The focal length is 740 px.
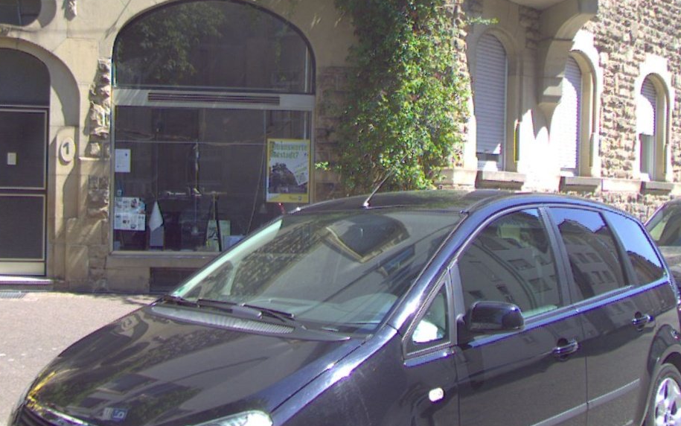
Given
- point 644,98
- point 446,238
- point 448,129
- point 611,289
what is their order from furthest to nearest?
point 644,98, point 448,129, point 611,289, point 446,238

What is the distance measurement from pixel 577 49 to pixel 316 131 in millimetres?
5666

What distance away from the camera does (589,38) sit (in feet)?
44.0

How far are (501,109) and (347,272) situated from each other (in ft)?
25.3

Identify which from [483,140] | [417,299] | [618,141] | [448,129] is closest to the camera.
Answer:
[417,299]

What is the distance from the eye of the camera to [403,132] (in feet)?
31.8

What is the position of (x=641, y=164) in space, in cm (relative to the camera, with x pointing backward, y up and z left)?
(-1511, 89, -559)

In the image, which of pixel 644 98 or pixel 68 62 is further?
pixel 644 98

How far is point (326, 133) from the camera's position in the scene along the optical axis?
10.1 metres

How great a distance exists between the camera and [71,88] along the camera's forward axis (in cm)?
933

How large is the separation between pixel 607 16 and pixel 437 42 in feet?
16.3

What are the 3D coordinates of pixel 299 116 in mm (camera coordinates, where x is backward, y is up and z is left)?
(-11999, 1505, 687)

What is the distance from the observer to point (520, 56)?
1197 centimetres

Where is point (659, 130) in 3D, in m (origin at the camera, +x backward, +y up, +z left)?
(-16.32, 1.63, -6.36)

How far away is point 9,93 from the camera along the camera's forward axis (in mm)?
9293

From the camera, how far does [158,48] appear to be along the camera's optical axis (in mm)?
14383

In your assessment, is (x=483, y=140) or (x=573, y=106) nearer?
(x=483, y=140)

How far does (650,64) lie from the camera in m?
15.3

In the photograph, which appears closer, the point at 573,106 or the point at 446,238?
the point at 446,238

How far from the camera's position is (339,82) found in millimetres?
10180

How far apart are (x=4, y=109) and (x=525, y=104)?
7756mm

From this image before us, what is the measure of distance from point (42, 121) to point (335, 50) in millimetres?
4069

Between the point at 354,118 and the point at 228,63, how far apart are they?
5758mm
